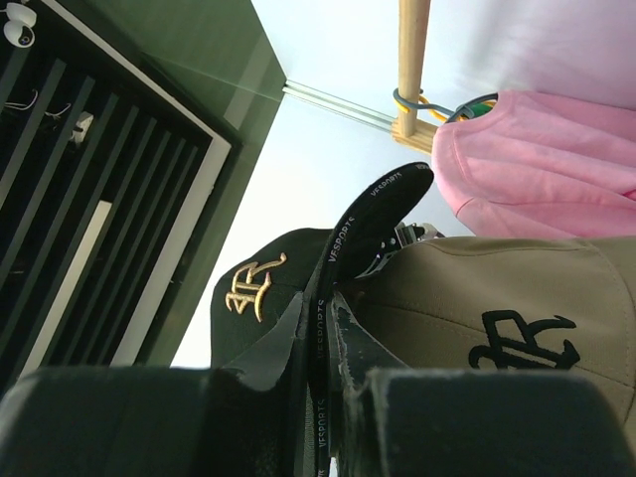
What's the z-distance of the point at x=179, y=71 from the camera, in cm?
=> 171.0 cm
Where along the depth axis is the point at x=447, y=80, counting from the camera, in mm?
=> 671 mm
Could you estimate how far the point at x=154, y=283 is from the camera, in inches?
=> 104.3 in
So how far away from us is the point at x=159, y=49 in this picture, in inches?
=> 61.8 in
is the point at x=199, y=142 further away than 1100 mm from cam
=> Yep
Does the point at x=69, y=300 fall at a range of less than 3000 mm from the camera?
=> Yep
